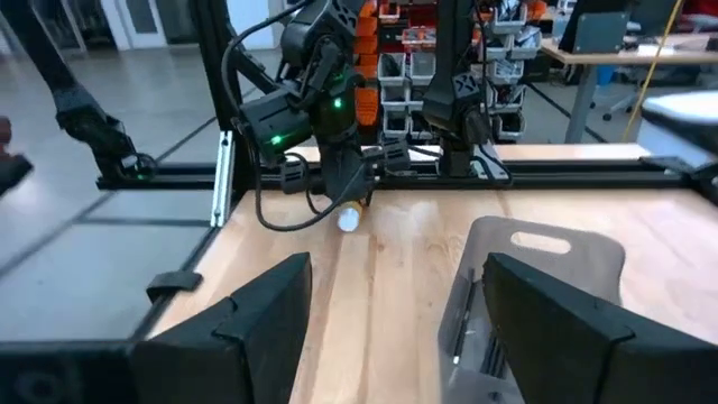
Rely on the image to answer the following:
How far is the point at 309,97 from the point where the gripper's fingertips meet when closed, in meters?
0.319

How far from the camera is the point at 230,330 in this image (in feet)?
0.204

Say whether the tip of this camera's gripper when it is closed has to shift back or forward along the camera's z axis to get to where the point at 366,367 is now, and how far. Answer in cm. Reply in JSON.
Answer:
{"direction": "forward", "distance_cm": 22.9}

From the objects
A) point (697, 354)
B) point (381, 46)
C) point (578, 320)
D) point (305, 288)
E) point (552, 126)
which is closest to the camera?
point (697, 354)

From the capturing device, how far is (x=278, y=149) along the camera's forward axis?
1.333ft

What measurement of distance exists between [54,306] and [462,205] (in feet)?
6.237

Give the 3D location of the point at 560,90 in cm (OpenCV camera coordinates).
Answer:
(207.3, -119.9, 377.6)

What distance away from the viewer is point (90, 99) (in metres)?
0.575

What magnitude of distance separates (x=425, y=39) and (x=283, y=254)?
203.7 cm

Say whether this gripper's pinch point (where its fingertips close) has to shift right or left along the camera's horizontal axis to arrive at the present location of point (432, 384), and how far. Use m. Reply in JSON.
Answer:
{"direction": "right", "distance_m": 0.052}

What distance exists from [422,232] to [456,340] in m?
0.183

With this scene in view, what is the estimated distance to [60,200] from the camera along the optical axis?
8.026 ft

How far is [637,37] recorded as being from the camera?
2034 millimetres

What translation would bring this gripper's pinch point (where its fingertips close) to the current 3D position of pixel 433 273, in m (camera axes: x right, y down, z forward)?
(0.077, 0.063, 0.331)

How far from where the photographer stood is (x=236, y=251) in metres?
0.495

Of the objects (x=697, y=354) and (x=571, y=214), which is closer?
(x=697, y=354)

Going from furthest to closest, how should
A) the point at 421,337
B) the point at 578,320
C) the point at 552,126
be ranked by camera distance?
the point at 552,126, the point at 421,337, the point at 578,320

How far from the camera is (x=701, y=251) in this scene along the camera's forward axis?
44.7 cm

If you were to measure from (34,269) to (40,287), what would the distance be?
0.191 metres

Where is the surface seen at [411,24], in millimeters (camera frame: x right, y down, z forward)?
(302, -1096, 2199)

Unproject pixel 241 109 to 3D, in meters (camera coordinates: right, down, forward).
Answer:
(-0.128, -0.103, 0.391)

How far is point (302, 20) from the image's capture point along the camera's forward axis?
37.5 centimetres

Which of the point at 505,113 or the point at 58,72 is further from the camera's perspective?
the point at 505,113

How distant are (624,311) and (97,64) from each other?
6638 millimetres

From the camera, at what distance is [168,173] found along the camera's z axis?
675 mm

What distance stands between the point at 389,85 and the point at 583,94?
1214mm

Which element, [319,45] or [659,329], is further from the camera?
[319,45]
